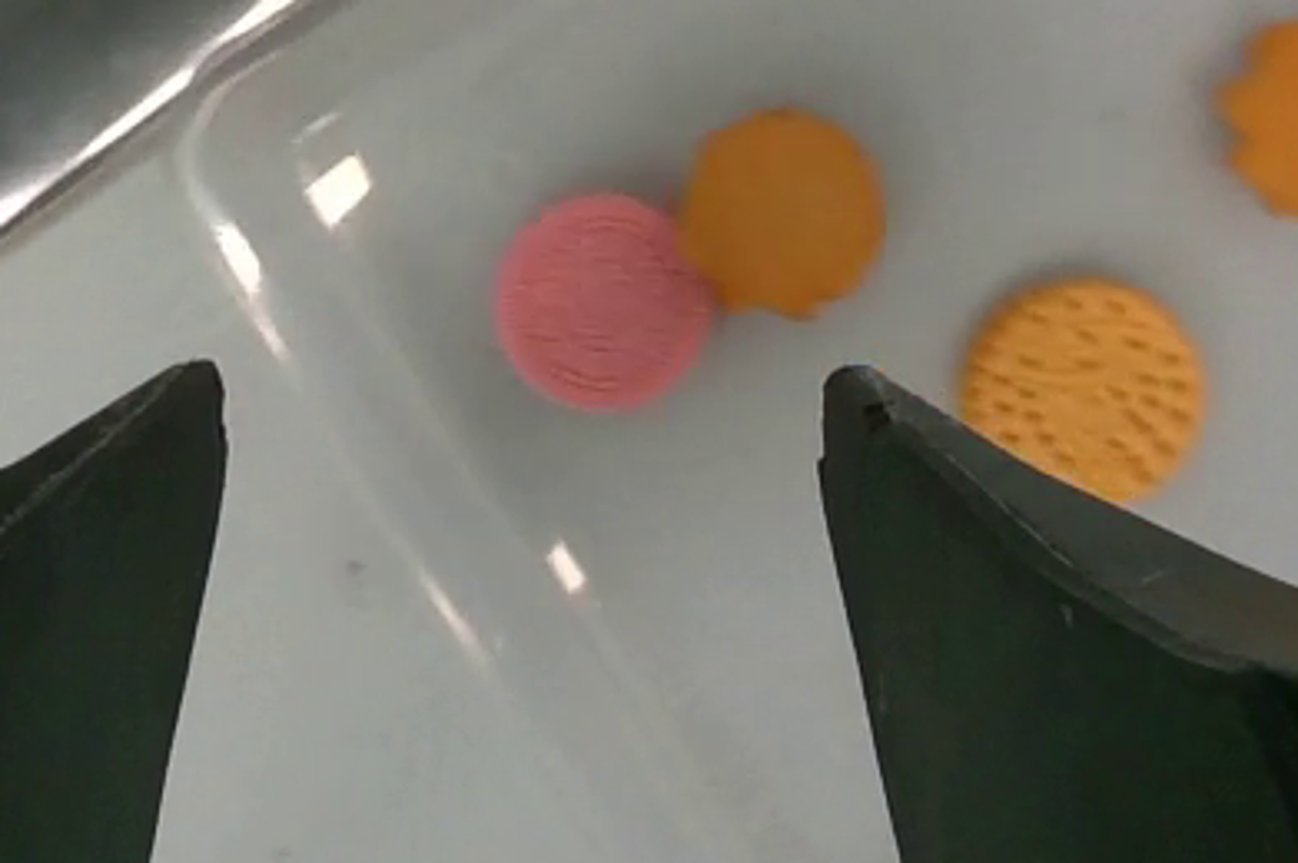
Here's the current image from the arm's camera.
Query: Tap the orange cookie located at (1087,383) on its left side, camera view. Does the orange cookie located at (1087,383) end up closer or farther, relative to the pink cookie located at (599,303)?
1. closer
2. farther
Result: 2
Query: Pushed sideways the short way to the frame's border, which border does the orange cookie located at (1087,383) hit, left or right?
1. right
2. left
Result: 1
